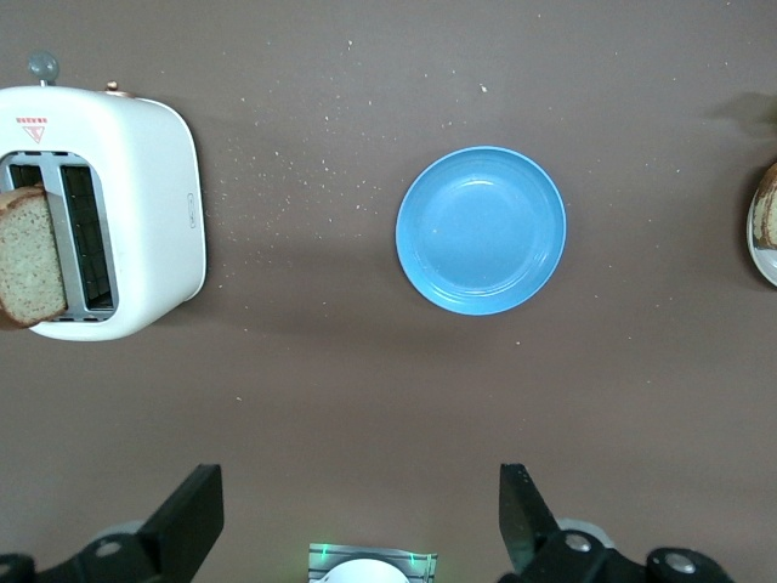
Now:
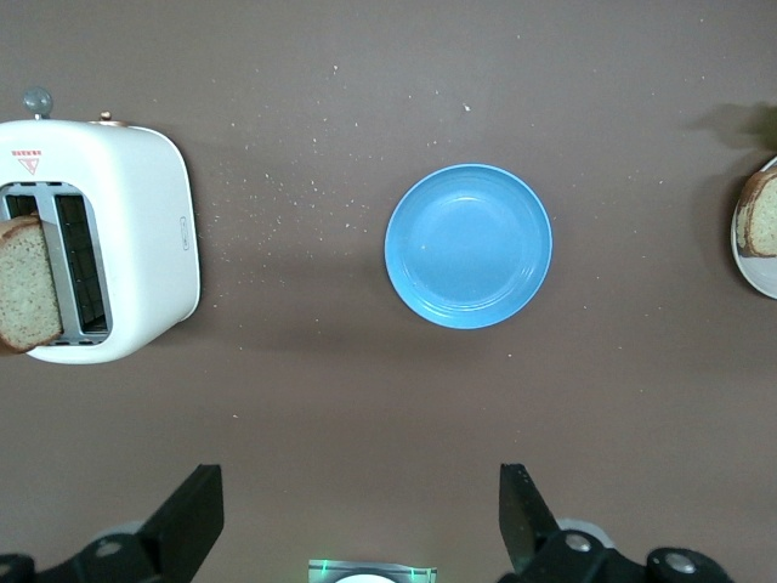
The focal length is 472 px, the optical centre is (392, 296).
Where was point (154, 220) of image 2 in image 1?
[162, 195]
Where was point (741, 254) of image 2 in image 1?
[756, 246]
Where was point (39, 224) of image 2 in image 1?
[44, 195]
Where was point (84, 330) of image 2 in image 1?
[89, 307]
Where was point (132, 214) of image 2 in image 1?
[141, 188]
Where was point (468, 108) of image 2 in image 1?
[484, 89]
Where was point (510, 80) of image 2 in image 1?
[529, 61]
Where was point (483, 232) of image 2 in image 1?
[496, 217]
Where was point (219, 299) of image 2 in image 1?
[224, 279]
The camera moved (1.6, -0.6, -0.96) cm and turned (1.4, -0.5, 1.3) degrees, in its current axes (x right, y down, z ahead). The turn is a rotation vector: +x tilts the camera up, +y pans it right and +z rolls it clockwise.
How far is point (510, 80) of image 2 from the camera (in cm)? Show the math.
Match in image 1: (529, 61)
Lens distortion: small
Without the rotation = (529, 61) rotated by (-1.4, 0.5, -1.3) degrees = (527, 72)
Disparity in x = 527 - 510 = 17 px
Pixels from centre = 527 - 392 = 135 px
Depth = (focal length * move right - pixels from centre * move ahead) / disparity = (472 * 1.6 - 135 * (-0.96)) / 17 = (755.2 - (-129.6)) / 17 = 884.8 / 17 = 52.0 cm
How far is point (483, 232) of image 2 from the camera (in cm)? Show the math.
Match in image 1: (496, 217)
Lens distortion: small
Without the rotation = (496, 217) rotated by (-1.4, 0.5, -1.3) degrees = (498, 226)
Disparity in x = 498 - 483 = 15 px
Pixels from centre = 498 - 392 = 106 px
Depth = (focal length * move right - pixels from centre * move ahead) / disparity = (472 * 1.6 - 106 * (-0.96)) / 15 = (755.2 - (-101.76)) / 15 = 856.96 / 15 = 57.1 cm
